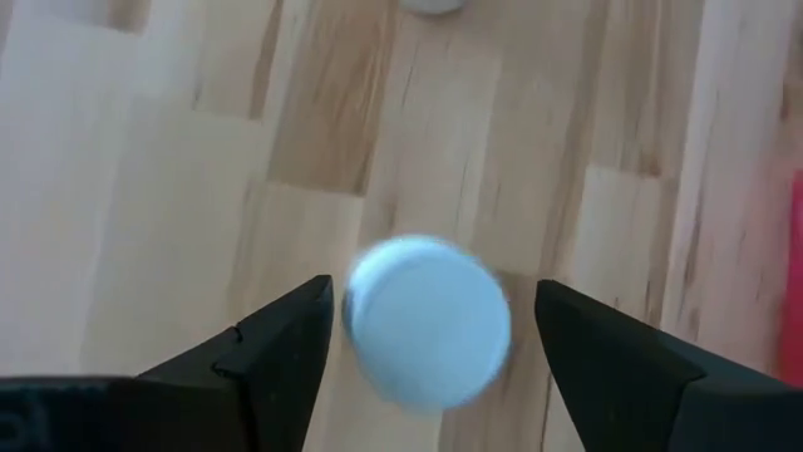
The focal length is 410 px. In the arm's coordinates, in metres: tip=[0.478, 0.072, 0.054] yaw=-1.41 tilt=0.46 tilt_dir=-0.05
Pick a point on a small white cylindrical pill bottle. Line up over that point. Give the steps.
Small white cylindrical pill bottle: pixel (428, 322)
Spot straight below the gripper: (441, 300)
Offset right in the image: about -0.007 m
Offset up in the image: about -0.003 m
Image right, in the arm's axes = (cos(yaw), sin(yaw)) = (cos(-1.41), sin(-1.41)) = (0.160, -0.987)
Image up, in the arm's axes = (-sin(yaw), cos(yaw)) = (0.987, 0.160)
Move = offset right * image right + offset up * image up = -0.007 * (0.160, -0.987) + (-0.003) * (0.987, 0.160) = (-0.004, 0.006) m
Goal = tip + move = (0.478, 0.072) + (-0.004, 0.006) = (0.474, 0.078) m
Length of the move = sqrt((-0.004)^2 + 0.006^2) = 0.007 m
Lined up to begin with (within 0.02 m)? 0.007 < 0.02, so yes
